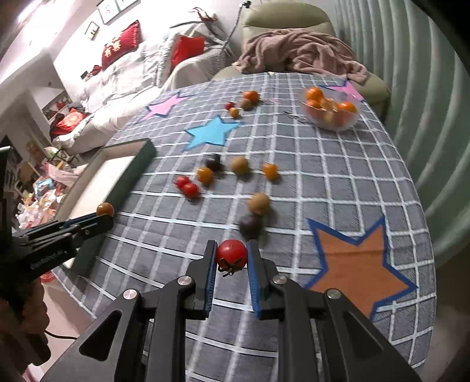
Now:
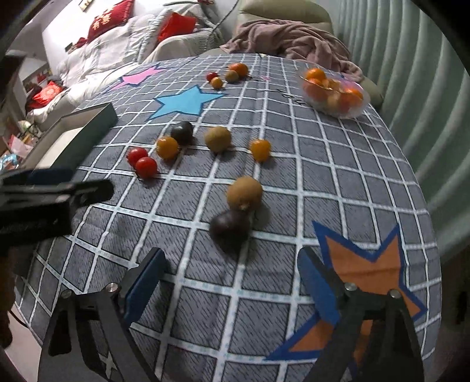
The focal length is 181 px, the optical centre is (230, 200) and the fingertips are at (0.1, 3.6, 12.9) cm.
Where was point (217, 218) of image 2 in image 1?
[243, 221]
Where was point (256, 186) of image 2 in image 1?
[266, 199]
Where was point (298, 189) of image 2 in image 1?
[297, 196]
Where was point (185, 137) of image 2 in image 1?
[216, 166]
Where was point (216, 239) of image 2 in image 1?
[244, 235]
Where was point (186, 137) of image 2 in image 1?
[217, 165]
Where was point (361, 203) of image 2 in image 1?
[348, 202]
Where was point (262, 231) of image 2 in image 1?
[272, 227]
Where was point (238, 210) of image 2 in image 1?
[256, 215]
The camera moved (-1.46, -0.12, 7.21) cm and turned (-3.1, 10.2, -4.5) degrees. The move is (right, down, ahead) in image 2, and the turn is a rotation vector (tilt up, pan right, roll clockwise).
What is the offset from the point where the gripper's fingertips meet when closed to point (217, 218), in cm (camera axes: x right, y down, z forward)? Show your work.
In image 1: (243, 221)
Lens distortion: small
Corrected for the turn = (243, 221) rotated by (3.1, -10.2, 4.5) degrees = (209, 211)
Shift in x = 209 - 217 = -8 px, too small to triangulate
Depth ≈ 11.4 cm
Right of the camera = (x - centre x) * depth / focal length = (217 - 230) * 11.4 / 181 = -0.8 cm
Down from the camera = (y - centre y) * depth / focal length = (218 - 200) * 11.4 / 181 = 1.1 cm
Offset = (right, down, depth) - fingertips = (-0.8, 1.1, 11.4) - (0.1, 3.6, 12.9) = (-0.9, -2.5, -1.5) cm
Between the fingers? no
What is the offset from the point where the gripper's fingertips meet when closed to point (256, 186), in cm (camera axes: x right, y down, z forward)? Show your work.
In image 1: (266, 199)
Lens distortion: small
Corrected for the turn = (266, 199) rotated by (3.1, -10.2, 4.5) degrees = (234, 191)
Shift in x = 234 - 256 = -22 px
Pixels from centre = 234 - 230 = 4 px
Depth = (focal length * move right - pixels from centre * move ahead) / shift = (181 * (-1.46) - 4 * 7.21) / (-22) = (-264.26 - 28.84) / (-22) = -293.1 / (-22) = 13.3 cm
Right of the camera = (x - centre x) * depth / focal length = (256 - 230) * 13.3 / 181 = 1.9 cm
Down from the camera = (y - centre y) * depth / focal length = (186 - 200) * 13.3 / 181 = -1.0 cm
Offset = (right, down, depth) - fingertips = (1.9, -1.0, 13.3) - (0.1, 3.6, 12.9) = (1.8, -4.6, 0.4) cm
Between the fingers? no
